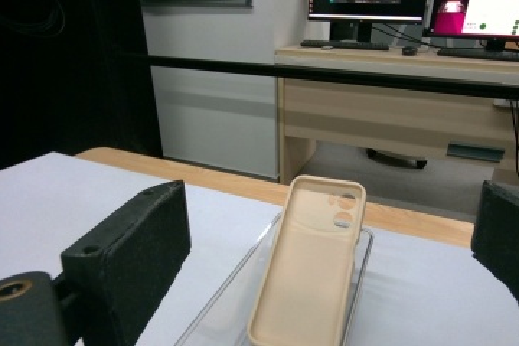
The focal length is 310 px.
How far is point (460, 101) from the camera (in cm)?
125.7
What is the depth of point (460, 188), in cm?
182.1
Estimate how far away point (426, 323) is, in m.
0.294
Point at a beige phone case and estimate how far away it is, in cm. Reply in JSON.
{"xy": [302, 300], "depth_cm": 27.6}
